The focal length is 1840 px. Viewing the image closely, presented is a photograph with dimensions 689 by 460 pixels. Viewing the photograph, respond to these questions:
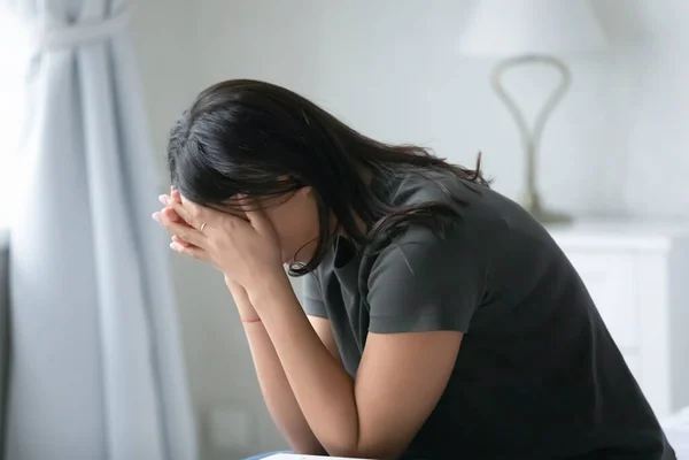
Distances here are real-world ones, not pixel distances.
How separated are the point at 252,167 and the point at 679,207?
97.6 inches

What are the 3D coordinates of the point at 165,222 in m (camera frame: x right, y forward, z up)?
(-0.22, 2.29, 0.01)

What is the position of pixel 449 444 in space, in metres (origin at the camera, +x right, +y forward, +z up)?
(0.13, 2.24, -0.26)

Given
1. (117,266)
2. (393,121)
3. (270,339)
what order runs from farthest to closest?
(393,121) > (117,266) > (270,339)

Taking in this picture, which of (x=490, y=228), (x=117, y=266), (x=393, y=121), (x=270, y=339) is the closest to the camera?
(x=490, y=228)

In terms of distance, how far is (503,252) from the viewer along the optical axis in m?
2.11

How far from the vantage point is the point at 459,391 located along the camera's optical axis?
7.22ft

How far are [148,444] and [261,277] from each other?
6.28 feet

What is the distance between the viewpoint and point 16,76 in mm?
4069

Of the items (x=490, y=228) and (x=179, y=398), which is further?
(x=179, y=398)

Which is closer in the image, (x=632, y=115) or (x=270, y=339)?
(x=270, y=339)

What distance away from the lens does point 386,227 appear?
211 centimetres

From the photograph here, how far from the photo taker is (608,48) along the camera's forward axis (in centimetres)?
446

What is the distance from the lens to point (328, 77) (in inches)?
198

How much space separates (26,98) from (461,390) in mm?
2032

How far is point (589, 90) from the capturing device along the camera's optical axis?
4527 millimetres

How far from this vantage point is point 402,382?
81.4 inches

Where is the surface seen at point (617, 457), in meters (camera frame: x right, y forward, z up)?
(0.32, 2.17, -0.27)

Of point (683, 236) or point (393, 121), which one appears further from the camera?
point (393, 121)

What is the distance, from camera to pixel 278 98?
215 cm

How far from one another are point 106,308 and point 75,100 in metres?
0.46

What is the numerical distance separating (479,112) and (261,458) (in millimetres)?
2610

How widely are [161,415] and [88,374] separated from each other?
28 cm
